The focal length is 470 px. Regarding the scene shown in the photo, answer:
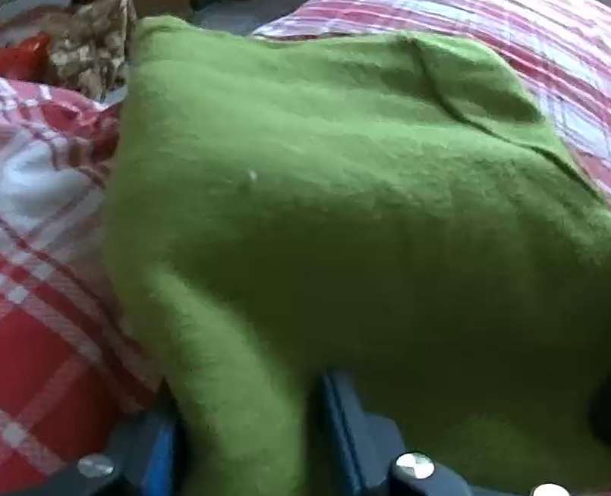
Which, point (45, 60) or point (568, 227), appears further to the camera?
point (45, 60)

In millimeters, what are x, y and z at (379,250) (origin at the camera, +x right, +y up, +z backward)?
(21, -1, -128)

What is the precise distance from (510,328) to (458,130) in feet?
0.275

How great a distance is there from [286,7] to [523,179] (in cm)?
206.8

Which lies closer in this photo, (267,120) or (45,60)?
(267,120)

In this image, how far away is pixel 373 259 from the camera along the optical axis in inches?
5.00

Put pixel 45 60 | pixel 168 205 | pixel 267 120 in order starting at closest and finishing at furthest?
pixel 168 205 < pixel 267 120 < pixel 45 60

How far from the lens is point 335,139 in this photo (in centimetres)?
15.4

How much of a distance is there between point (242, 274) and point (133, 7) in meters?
1.502

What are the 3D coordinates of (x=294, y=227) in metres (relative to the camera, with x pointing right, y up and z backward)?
(-0.003, 0.006, -0.125)

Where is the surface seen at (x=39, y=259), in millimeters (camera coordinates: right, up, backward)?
(-91, -4, -141)

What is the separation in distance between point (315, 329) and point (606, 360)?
10.3 centimetres

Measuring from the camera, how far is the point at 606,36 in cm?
62.6

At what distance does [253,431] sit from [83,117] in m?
0.177

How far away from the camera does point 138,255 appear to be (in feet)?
0.389

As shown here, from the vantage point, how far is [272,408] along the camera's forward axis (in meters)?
0.107

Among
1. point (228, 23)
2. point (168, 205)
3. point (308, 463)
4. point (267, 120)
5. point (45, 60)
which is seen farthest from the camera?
point (228, 23)

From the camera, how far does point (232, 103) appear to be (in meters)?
0.165

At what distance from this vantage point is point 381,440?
8.9 cm

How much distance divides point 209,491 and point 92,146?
157 mm

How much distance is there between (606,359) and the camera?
0.431ft

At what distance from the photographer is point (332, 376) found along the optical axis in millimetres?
115
